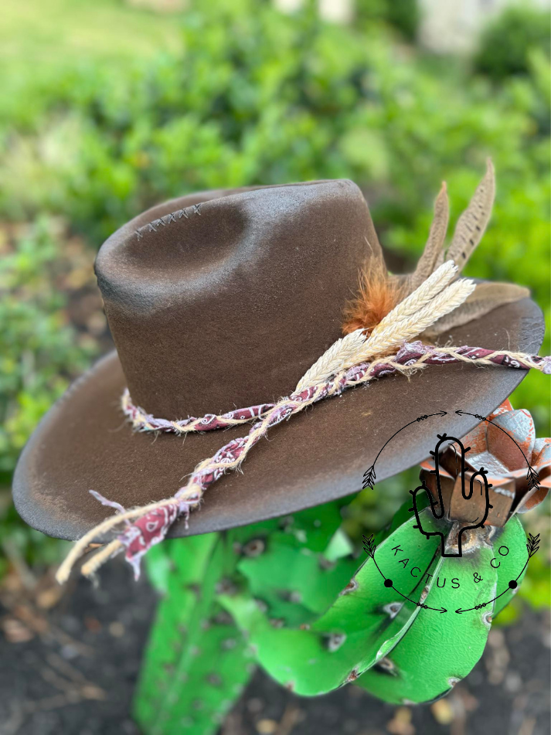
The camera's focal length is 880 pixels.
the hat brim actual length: 352 millimeters
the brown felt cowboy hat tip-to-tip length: 352 millimeters
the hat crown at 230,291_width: 153 millimeters
